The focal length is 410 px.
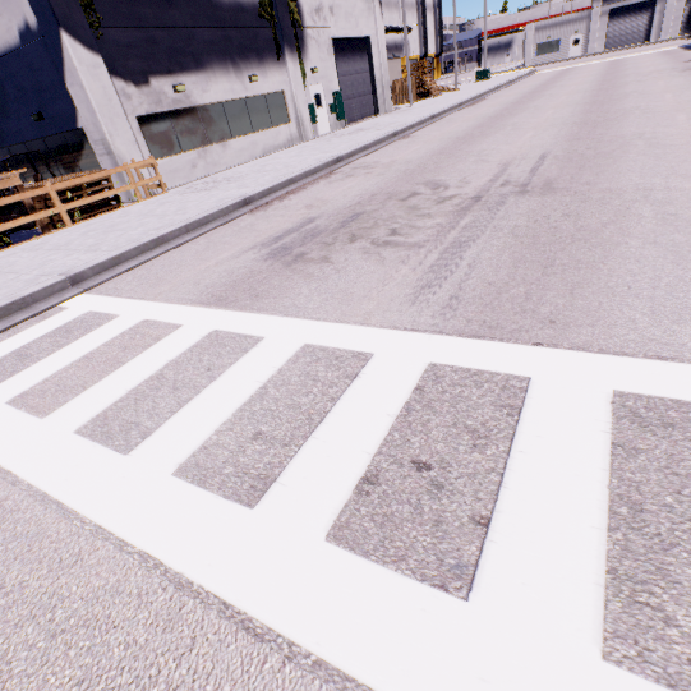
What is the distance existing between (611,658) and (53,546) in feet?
10.7

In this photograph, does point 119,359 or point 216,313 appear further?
point 216,313

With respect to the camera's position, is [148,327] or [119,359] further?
[148,327]

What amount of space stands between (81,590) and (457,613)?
2.18m

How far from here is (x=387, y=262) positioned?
5.95 metres

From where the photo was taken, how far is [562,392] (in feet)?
10.1

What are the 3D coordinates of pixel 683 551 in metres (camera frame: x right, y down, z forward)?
(1.69, 1.02, 2.02)

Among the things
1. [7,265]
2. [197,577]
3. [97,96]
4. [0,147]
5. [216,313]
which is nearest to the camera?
[197,577]

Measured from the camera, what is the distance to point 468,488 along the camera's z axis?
8.32 feet

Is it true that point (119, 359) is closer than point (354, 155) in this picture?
Yes

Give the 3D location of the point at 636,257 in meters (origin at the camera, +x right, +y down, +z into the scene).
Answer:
(3.36, -1.02, 4.71)

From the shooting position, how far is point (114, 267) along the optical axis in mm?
8103

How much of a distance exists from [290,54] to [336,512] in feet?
78.5

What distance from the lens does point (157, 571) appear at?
2442 millimetres

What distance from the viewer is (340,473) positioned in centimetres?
282

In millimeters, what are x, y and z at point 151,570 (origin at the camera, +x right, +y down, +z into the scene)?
(-1171, 1357, 2458)

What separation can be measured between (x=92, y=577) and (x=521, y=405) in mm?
3079

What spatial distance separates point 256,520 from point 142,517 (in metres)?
0.84

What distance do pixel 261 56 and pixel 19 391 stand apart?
66.2ft

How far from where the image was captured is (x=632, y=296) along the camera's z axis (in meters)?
4.03

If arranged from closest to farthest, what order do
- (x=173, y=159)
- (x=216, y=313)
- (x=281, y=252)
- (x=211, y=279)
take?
(x=216, y=313), (x=211, y=279), (x=281, y=252), (x=173, y=159)

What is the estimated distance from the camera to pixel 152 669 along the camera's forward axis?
200 cm

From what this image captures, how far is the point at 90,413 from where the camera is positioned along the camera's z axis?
4021mm
